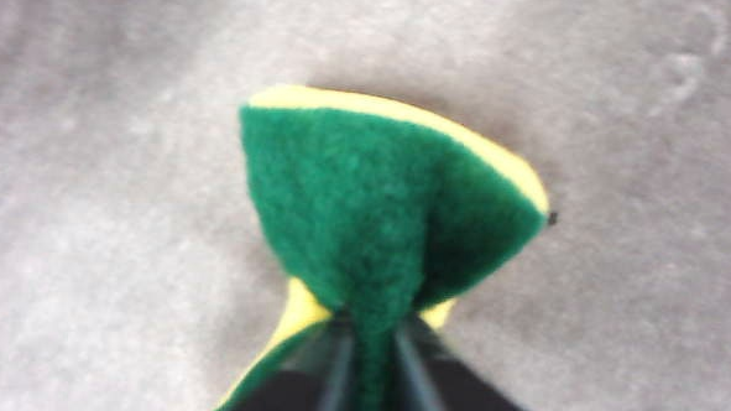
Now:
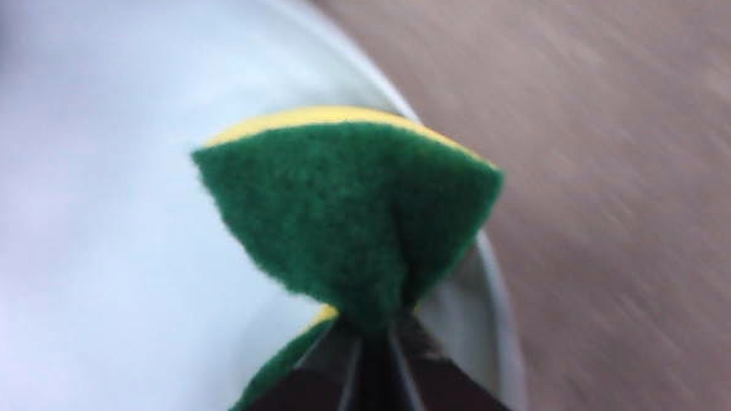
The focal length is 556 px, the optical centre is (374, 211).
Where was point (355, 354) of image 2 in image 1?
on the gripper
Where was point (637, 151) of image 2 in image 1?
out of view
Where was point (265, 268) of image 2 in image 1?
moved
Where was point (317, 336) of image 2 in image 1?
on the gripper
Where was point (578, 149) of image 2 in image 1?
out of view
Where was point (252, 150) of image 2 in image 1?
moved
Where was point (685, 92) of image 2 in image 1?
out of view
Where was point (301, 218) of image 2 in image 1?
moved
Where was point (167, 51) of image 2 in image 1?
out of view
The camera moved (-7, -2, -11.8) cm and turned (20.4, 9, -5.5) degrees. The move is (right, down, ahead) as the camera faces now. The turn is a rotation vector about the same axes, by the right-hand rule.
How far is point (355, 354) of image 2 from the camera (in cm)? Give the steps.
Match in image 1: it moves with the camera, so can't triangulate
Depth ≈ 10.4 cm
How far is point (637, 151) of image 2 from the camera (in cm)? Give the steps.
Match in image 1: out of view, so can't triangulate
Depth ≈ 28.9 cm
